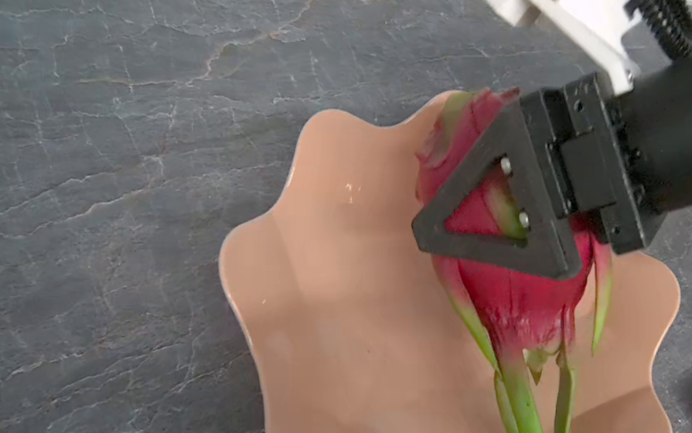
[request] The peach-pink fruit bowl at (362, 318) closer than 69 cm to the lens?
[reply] yes
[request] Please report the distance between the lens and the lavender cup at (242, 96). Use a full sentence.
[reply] I can't answer that: there isn't a lavender cup in the photo.
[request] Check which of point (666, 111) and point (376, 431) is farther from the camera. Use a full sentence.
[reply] In terms of distance to the camera, between point (666, 111) and point (376, 431) the larger belongs to point (376, 431).
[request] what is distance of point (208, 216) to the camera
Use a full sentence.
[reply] From the viewpoint of this photo, point (208, 216) is 35.4 cm away.
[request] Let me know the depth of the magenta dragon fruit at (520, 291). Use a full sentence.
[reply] The depth of the magenta dragon fruit at (520, 291) is 23.7 cm.
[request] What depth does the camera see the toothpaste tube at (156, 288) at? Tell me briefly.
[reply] There isn't a toothpaste tube in this view.
